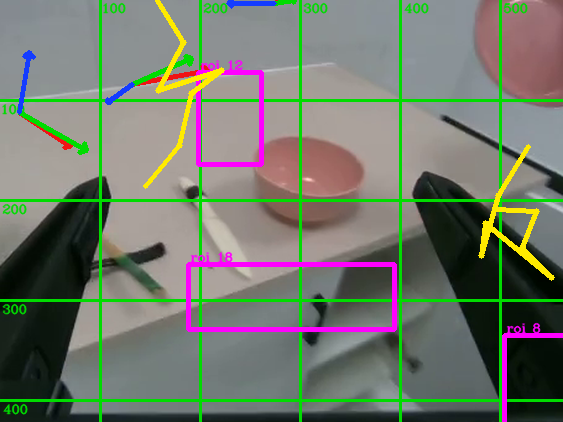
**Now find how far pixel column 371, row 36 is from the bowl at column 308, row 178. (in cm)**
~72.6 centimeters

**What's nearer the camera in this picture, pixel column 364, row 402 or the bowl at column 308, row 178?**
the bowl at column 308, row 178

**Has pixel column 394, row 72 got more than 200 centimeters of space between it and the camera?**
no

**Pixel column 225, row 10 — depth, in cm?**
~85.5 centimeters

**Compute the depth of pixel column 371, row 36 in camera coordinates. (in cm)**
~114.3 centimeters

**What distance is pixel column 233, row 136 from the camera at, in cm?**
~71.4 centimeters

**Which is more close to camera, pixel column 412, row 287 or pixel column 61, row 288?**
pixel column 61, row 288

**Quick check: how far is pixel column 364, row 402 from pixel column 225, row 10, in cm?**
~107.9 centimeters

